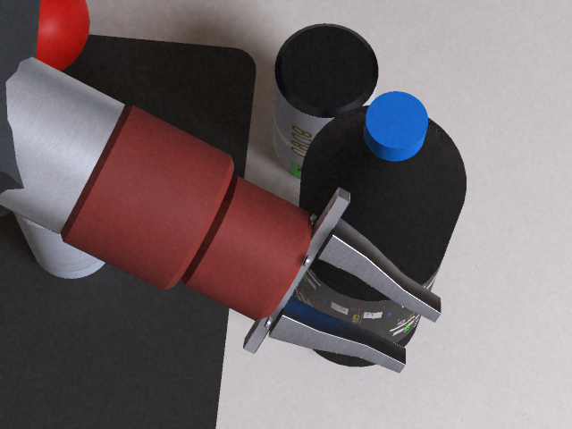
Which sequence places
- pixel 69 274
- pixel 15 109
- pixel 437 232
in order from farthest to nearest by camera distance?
1. pixel 69 274
2. pixel 437 232
3. pixel 15 109

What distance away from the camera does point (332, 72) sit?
2.942ft

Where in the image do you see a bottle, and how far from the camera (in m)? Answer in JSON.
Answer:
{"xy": [384, 206], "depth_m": 0.715}

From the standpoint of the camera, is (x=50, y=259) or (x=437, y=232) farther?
(x=50, y=259)

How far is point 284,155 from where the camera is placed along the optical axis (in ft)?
3.212

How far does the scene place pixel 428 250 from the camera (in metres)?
0.747

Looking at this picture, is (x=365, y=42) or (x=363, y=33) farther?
(x=363, y=33)

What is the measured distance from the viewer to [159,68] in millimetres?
1030

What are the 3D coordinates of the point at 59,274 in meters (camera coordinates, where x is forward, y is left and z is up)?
(0.969, 0.154, -0.041)

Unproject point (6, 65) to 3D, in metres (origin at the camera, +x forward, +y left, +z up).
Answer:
(0.557, 0.109, 0.058)

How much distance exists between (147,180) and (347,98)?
34.9cm

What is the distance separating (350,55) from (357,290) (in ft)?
0.581

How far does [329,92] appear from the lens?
35.12 inches

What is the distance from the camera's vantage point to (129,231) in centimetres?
56.3

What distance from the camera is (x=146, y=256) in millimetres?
568

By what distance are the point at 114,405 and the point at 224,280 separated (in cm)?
39.1

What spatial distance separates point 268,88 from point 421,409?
25.7 centimetres

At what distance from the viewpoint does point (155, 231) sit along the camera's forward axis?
1.845 ft
